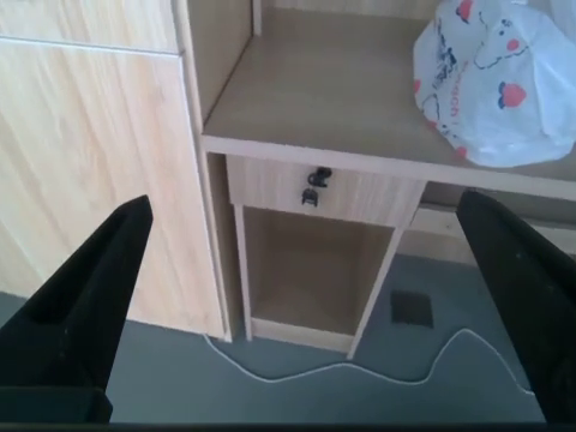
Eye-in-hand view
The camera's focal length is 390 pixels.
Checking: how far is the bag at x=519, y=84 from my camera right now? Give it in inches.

about 16.4in

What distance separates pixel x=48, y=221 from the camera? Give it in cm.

about 68.8cm

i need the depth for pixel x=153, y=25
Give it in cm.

about 42.2cm

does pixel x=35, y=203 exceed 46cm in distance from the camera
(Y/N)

Y

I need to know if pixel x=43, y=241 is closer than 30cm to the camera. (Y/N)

N

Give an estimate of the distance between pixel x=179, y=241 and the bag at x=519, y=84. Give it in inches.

about 20.7in

